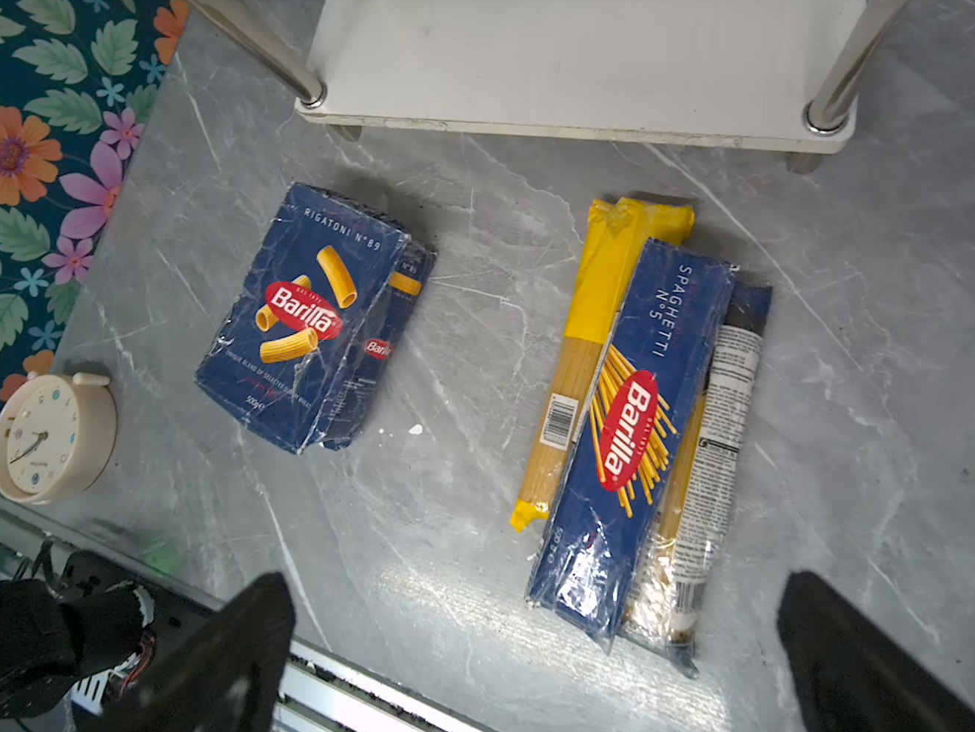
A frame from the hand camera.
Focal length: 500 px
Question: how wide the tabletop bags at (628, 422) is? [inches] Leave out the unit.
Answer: 2.7

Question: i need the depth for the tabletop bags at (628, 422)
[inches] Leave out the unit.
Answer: 13.9

